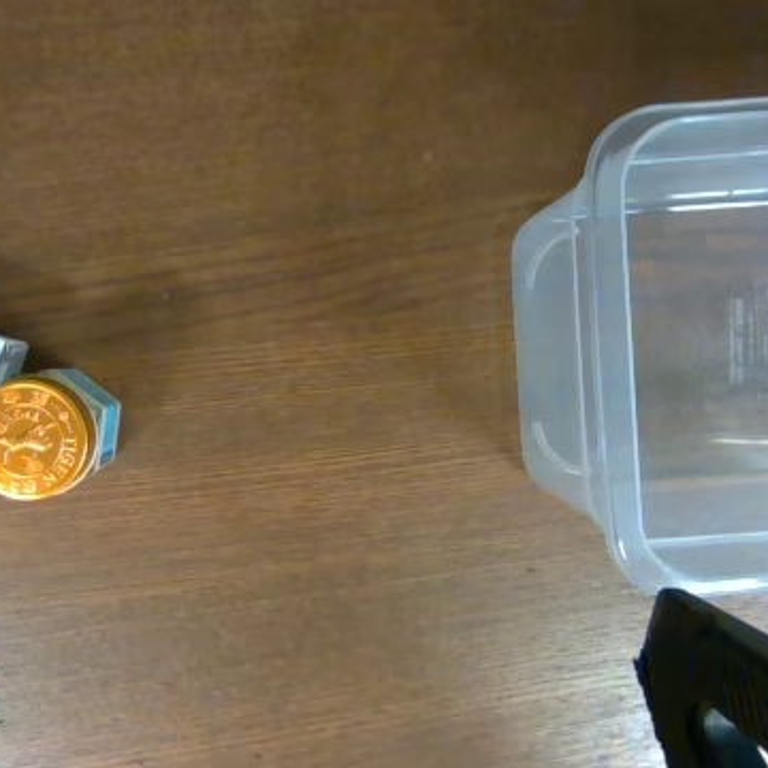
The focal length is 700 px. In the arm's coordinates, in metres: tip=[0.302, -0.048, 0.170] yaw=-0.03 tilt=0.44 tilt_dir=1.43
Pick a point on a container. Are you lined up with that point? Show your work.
Container: pixel (756, 267)
Going straight down, the gripper lands at: (290, 463)
Offset right in the picture ≈ 0.193 m
Offset up in the picture ≈ 0.082 m
Picture right, in the arm's axes = (cos(yaw), sin(yaw)) = (cos(-0.03), sin(-0.03)) = (1.000, -0.030)
Picture up, in the arm's axes = (-sin(yaw), cos(yaw)) = (0.030, 1.000)
Move = offset right × picture right + offset up × picture up = 0.193 × (1.000, -0.030) + 0.082 × (0.030, 1.000) = (0.195, 0.076) m
Goal = tip + move = (0.302, -0.048) + (0.195, 0.076) = (0.497, 0.028) m
Distance to move = √(0.195² + 0.076²) = 0.209 m
Lined up (within 0.02 m)? 0.209 ≥ 0.02, so no
